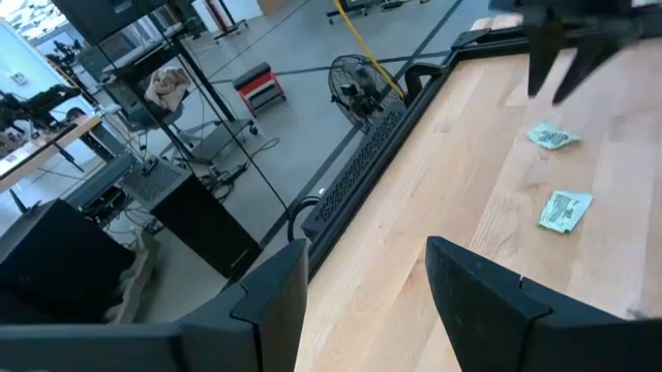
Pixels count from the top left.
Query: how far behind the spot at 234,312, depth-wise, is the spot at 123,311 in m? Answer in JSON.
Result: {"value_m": 1.71}
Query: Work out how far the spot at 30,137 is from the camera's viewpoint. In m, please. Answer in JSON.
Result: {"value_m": 1.88}
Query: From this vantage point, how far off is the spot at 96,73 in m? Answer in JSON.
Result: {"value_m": 2.26}
